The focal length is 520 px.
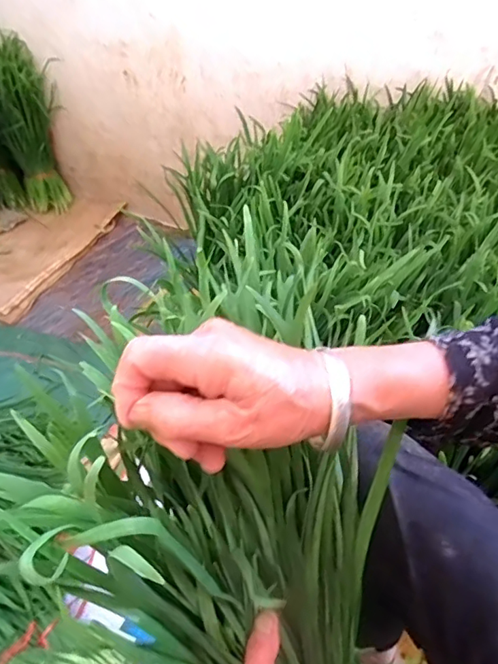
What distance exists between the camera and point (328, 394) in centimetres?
27.4

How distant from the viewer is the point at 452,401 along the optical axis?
11.27 inches

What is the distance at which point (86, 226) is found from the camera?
5.326ft

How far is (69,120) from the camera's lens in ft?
5.15

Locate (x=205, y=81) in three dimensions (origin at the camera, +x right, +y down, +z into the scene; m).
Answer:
(-0.104, -0.615, 1.277)

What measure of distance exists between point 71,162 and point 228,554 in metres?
1.64

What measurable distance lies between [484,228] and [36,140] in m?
1.34

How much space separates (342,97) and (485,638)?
1.04 m

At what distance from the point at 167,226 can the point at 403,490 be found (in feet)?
4.32

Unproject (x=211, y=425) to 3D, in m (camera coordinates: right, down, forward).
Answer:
(-0.018, 0.047, 0.259)

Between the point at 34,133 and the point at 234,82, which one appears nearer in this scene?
the point at 234,82

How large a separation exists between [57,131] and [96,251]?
41.2 centimetres

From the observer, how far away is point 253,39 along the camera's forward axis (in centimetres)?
113.4

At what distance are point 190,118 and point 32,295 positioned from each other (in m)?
0.64

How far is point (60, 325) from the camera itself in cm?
133.8

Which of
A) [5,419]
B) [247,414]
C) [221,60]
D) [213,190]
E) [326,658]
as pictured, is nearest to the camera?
[247,414]

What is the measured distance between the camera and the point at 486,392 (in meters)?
0.29

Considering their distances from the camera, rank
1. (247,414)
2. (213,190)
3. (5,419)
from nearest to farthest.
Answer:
(247,414) < (213,190) < (5,419)

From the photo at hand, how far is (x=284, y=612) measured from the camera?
0.38 metres

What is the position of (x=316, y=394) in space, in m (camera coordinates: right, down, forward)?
(0.035, 0.033, 0.270)

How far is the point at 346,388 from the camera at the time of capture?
275 mm

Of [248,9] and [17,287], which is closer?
[248,9]
